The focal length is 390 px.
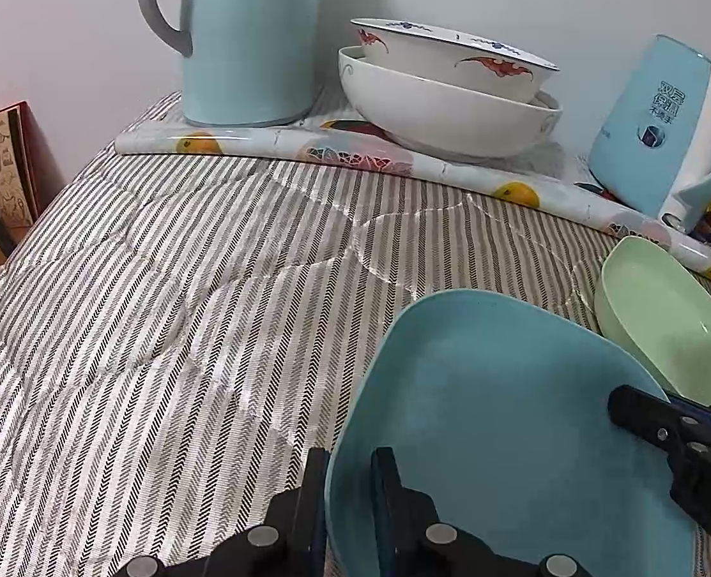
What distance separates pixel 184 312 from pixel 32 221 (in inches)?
21.88

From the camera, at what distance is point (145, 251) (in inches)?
8.51

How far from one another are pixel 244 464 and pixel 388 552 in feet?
0.294

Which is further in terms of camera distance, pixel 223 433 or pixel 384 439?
pixel 223 433

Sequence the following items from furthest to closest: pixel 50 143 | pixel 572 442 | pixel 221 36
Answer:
pixel 50 143 > pixel 221 36 > pixel 572 442

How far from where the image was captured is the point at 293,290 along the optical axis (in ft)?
0.670

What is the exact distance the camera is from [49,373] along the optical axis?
0.507 ft

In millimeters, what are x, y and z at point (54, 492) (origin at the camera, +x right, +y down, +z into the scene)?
(-134, 82, 117)

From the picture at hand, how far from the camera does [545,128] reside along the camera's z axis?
0.848ft

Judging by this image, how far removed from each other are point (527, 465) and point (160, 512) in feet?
0.480

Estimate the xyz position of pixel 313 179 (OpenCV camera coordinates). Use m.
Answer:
(-0.029, -0.079, 0.275)

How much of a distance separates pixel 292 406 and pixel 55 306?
0.158 m

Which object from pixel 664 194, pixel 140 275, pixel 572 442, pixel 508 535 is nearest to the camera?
pixel 508 535

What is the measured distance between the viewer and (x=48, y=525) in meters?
0.106

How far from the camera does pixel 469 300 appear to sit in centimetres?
15.3

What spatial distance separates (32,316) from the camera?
0.176m

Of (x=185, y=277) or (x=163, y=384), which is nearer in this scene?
(x=163, y=384)

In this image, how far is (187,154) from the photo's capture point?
0.290m

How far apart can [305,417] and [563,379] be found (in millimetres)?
112

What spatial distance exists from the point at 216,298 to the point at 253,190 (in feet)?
0.318

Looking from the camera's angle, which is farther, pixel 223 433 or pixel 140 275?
pixel 140 275

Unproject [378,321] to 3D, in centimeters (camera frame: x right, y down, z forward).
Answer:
(1.2, 1.6, 19.7)

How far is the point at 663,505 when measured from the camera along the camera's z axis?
101 millimetres
